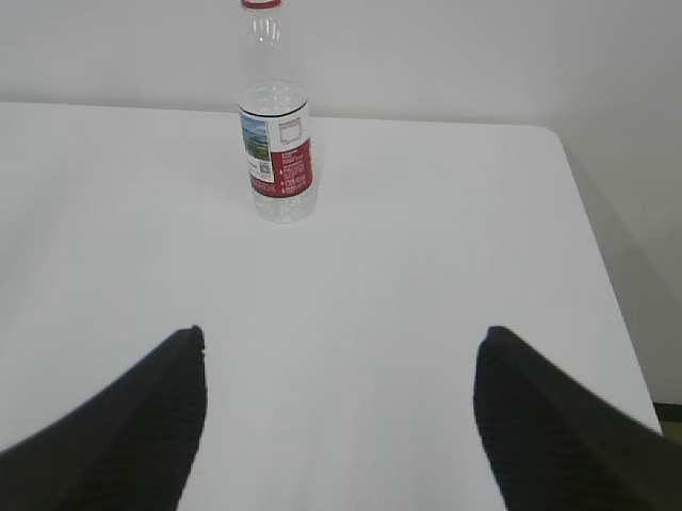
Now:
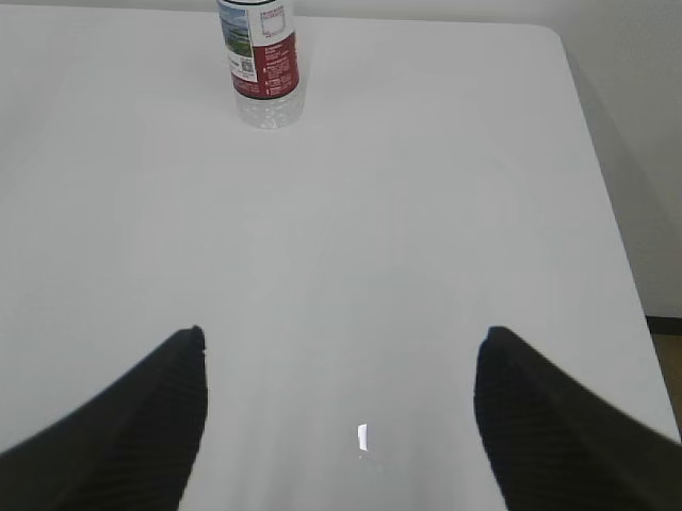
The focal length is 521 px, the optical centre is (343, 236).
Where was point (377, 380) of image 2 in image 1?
[387, 487]
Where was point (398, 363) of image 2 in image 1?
[408, 469]
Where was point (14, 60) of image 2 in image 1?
[46, 156]
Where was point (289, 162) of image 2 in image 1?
[301, 257]
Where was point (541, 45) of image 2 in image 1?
[542, 146]
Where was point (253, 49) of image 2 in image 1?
[270, 154]
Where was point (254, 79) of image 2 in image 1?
[271, 180]
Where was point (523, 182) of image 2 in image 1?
[529, 280]
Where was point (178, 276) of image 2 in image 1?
hidden
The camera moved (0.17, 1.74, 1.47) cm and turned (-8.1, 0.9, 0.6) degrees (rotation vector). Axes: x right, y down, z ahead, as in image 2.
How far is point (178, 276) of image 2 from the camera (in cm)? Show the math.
Same point in image 1: hidden, so can't triangulate
Depth ≈ 39.3 cm
